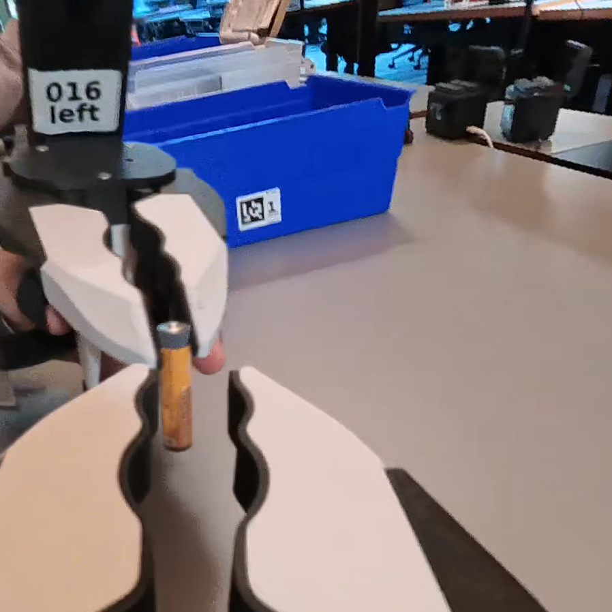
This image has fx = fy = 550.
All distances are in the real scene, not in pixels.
distance between pixel (462, 279) and pixel (431, 273): 22mm
sensor-to-pixel (88, 587) distance: 63mm
farther from lens, pixel (551, 156) or pixel (462, 279): pixel (551, 156)
pixel (540, 142) camera depth: 748mm
depth reading for pixel (195, 249): 201mm
camera depth of pixel (431, 273): 454mm
range to pixel (251, 597): 67mm
